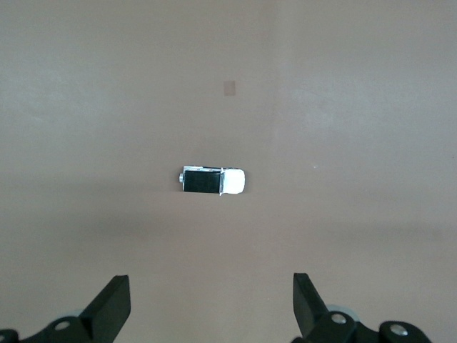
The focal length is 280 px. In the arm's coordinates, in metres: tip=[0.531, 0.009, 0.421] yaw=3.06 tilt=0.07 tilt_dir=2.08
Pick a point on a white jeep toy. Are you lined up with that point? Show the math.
White jeep toy: pixel (212, 181)
Spot straight below the gripper: (218, 178)
Error right in the picture ≈ -0.011 m
Error up in the picture ≈ -0.007 m
Picture right, in the arm's axes = (cos(yaw), sin(yaw)) = (cos(3.06), sin(3.06)) = (-0.997, 0.082)
Picture up, in the arm's axes = (-sin(yaw), cos(yaw)) = (-0.082, -0.997)
Move = error right * picture right + error up * picture up = -0.011 * (-0.997, 0.082) + (-0.007) * (-0.082, -0.997) = (0.012, 0.006) m
Goal = tip + move = (0.531, 0.009) + (0.012, 0.006) = (0.543, 0.015) m
Distance to move = sqrt(0.012^2 + 0.006^2) = 0.013 m
Lined up (within 0.02 m)? 0.013 < 0.02, so yes
